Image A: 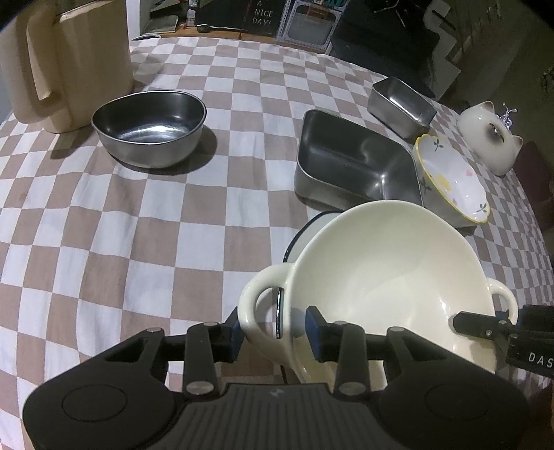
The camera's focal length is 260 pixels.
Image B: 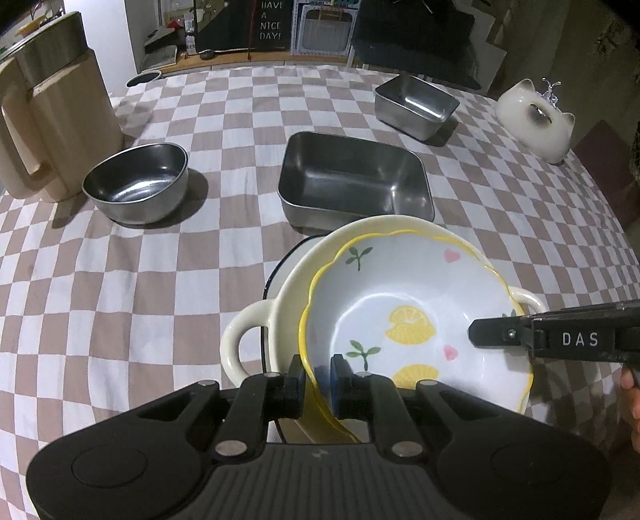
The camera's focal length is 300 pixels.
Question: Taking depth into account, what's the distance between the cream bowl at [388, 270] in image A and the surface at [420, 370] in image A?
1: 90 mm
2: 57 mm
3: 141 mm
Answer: 3

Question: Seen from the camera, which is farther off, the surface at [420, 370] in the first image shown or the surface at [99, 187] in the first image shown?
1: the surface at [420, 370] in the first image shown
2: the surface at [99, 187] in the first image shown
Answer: 2

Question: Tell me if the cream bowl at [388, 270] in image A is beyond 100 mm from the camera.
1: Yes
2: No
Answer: 1

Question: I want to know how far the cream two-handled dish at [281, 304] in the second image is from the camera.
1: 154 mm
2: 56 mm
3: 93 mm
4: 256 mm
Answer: 1

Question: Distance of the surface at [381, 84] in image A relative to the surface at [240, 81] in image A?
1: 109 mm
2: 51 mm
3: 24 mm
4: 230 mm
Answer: 4

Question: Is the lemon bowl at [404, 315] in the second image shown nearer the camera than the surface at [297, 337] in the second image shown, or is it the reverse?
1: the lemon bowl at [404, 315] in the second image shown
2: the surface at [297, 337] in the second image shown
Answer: 2

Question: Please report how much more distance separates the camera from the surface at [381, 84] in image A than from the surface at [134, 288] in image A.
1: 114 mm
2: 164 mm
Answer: 2

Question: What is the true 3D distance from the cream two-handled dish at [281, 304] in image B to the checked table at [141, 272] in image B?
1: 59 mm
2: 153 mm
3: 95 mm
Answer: 2

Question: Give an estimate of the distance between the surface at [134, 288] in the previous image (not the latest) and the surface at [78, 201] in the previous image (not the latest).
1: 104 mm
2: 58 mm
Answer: 1

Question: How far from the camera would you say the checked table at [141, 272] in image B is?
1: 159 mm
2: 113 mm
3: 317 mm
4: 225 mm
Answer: 4

